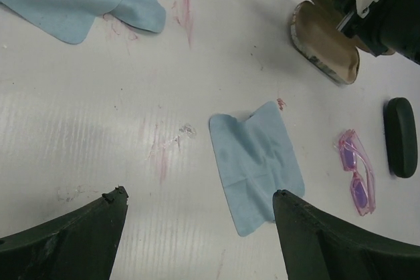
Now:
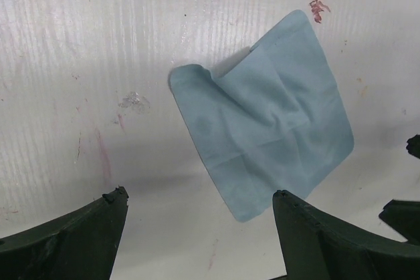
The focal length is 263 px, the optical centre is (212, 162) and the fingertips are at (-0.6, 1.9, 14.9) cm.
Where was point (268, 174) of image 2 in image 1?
[260, 198]
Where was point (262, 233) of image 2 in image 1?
[254, 250]
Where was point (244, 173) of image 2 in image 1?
[245, 195]
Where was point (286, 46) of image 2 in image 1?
[267, 118]
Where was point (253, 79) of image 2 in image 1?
[254, 131]
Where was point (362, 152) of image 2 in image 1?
[310, 196]
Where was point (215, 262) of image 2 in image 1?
[222, 272]
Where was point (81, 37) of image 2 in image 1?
[167, 86]
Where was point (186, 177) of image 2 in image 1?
[209, 191]
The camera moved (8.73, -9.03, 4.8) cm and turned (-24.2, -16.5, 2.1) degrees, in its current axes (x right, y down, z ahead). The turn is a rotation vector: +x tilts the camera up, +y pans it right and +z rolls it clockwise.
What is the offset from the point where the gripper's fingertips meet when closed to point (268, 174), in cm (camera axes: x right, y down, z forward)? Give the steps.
Same point in image 1: (260, 198)
Lens distortion: small
With the camera's turn undone = (260, 198) rotated by (24.2, 16.5, -2.1) degrees = (349, 78)
Parallax in y = 78 − 174 = -96 px
Pixels from centre = 78 − 162 = -84 px
Depth = (focal length × move down − pixels from centre × move ahead) / parallax = (263 × (-9.03) − (-84) × 4.8) / (-96) = (-2374.89 − (-403.2)) / (-96) = -1971.69 / (-96) = 20.5 cm
Right of the camera = (x − centre x) × depth / focal length = (268 − 212) × 20.5 / 263 = 4.4 cm
Down from the camera = (y − centre y) × depth / focal length = (174 − 162) × 20.5 / 263 = 0.9 cm
Offset = (right, down, depth) − fingertips = (4.4, 0.9, 20.5) − (-0.6, 1.9, 14.9) = (5.0, -1.0, 5.6) cm
Between the fingers? no
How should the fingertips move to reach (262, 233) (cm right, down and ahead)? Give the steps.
Same point in image 1: (254, 250)
Lens distortion: small
With the camera's turn undone = (254, 250) rotated by (24.2, 16.5, -2.1) degrees = (336, 135)
Parallax in y = 135 − 233 = -98 px
Pixels from centre = 135 − 162 = -27 px
Depth = (focal length × move down − pixels from centre × move ahead) / parallax = (263 × (-9.03) − (-27) × 4.8) / (-98) = (-2374.89 − (-129.6)) / (-98) = -2245.29 / (-98) = 22.9 cm
Right of the camera = (x − centre x) × depth / focal length = (262 − 212) × 22.9 / 263 = 4.4 cm
Down from the camera = (y − centre y) × depth / focal length = (233 − 162) × 22.9 / 263 = 6.2 cm
Offset = (right, down, depth) − fingertips = (4.4, 6.2, 22.9) − (-0.6, 1.9, 14.9) = (5.0, 4.3, 8.0) cm
Between the fingers? no
